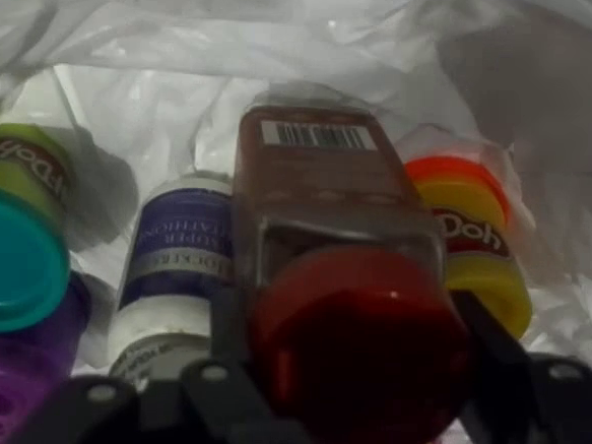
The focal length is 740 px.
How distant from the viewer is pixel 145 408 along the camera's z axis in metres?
0.120

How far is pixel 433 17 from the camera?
0.609 ft

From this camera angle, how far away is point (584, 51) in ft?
0.613

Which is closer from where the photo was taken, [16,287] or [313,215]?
[313,215]

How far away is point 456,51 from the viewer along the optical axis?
0.210 metres

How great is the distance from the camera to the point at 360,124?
0.217 m

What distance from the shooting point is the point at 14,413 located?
24.0 cm

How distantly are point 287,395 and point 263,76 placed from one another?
0.095 meters

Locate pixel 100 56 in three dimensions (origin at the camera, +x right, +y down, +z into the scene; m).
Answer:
(-0.051, -0.043, 0.190)

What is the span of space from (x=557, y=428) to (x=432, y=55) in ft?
0.405

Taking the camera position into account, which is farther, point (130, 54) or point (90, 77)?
point (90, 77)

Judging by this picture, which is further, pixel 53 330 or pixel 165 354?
pixel 53 330

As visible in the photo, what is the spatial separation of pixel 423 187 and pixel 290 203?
9.1 centimetres

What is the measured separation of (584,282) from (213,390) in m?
0.176

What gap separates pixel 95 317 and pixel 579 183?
7.04 inches

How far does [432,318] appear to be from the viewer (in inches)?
5.58

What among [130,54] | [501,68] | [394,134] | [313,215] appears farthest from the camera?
[394,134]

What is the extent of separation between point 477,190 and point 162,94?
0.355 feet

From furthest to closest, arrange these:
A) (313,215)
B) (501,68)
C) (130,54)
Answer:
(501,68) → (130,54) → (313,215)

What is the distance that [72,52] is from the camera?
18.2cm

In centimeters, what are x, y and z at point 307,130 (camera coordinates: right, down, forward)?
(0.3, -2.5, 20.8)

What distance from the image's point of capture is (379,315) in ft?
0.461

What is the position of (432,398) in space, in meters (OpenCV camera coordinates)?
(0.026, 0.034, 0.148)
